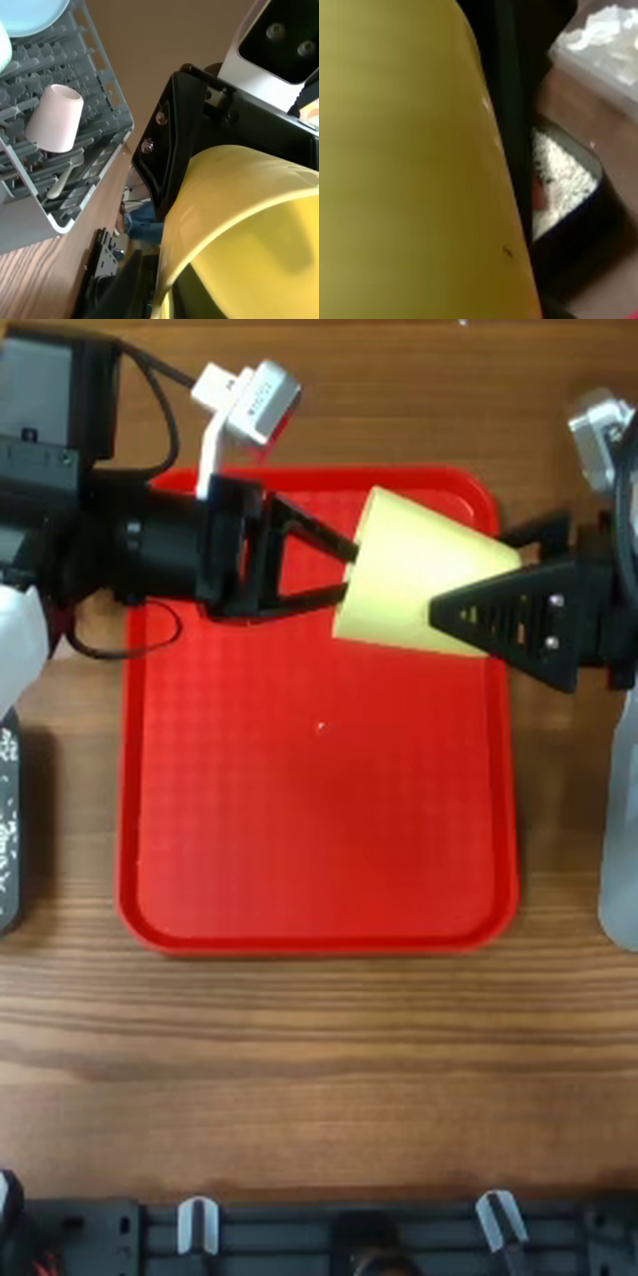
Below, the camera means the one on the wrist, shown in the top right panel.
- the point at column 471, row 164 camera range: 9 cm
- direct distance the point at column 377, row 74–the point at column 471, row 164: 2 cm
- the point at column 387, row 202 camera range: 8 cm
- the point at column 503, row 126 distance from the point at column 583, row 212: 35 cm
